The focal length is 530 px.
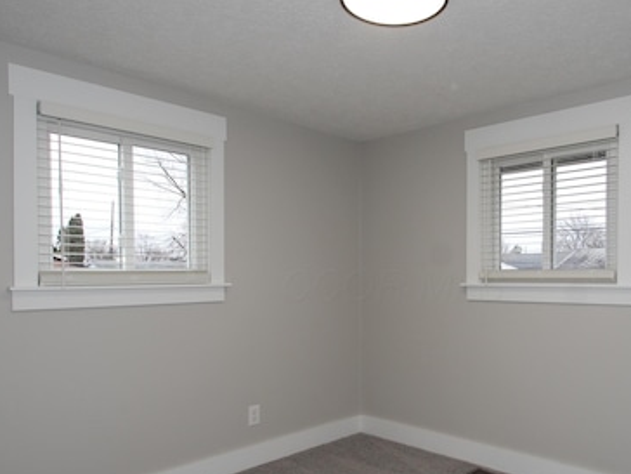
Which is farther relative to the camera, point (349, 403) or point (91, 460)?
point (349, 403)

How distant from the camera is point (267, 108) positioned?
3.69m

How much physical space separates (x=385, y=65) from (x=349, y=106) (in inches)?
27.9

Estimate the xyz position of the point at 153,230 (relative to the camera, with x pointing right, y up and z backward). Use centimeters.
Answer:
(-93, 3, -332)

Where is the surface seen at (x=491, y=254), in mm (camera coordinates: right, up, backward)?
(1200, -119, -3498)

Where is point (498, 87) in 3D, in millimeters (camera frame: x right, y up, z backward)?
(1076, 866, -3083)

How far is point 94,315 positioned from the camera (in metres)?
3.02

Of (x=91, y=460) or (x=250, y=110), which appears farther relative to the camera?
(x=250, y=110)

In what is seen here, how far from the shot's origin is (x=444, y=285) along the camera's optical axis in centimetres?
373

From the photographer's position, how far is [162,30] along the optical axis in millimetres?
2628

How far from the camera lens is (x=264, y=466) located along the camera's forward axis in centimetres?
355

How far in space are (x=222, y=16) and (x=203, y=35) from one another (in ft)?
0.76

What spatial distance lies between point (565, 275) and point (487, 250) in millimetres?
594

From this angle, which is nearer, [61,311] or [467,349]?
[61,311]

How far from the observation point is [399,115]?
367 centimetres

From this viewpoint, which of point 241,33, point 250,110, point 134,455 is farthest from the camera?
point 250,110

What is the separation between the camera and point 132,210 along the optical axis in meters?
3.24

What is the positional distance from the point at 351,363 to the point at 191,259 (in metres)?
1.58

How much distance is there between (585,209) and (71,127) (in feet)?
9.44

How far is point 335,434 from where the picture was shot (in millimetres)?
4049

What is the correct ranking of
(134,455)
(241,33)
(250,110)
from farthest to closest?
(250,110) > (134,455) > (241,33)

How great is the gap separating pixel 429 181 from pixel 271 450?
221 centimetres

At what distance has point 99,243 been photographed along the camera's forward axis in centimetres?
312
